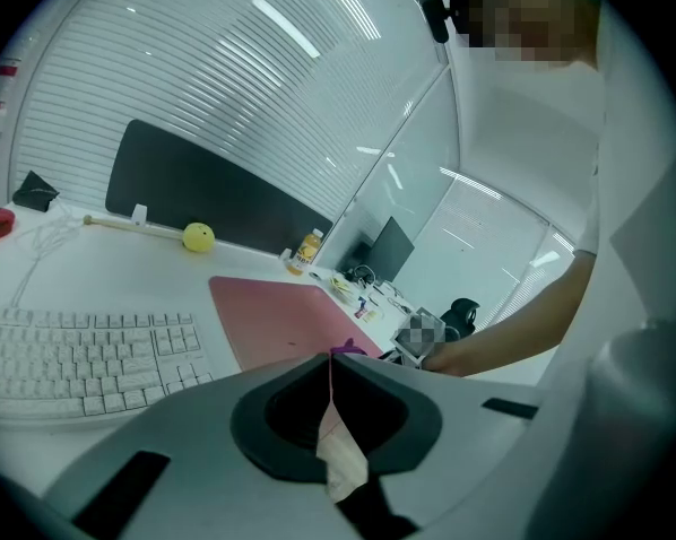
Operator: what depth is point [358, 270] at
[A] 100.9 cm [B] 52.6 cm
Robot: [A]
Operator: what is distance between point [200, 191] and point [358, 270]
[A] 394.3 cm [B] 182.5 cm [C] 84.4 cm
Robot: [C]
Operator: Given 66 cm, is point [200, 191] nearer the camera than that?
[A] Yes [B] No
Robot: [A]
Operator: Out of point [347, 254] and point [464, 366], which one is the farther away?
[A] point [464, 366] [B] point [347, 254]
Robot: [B]
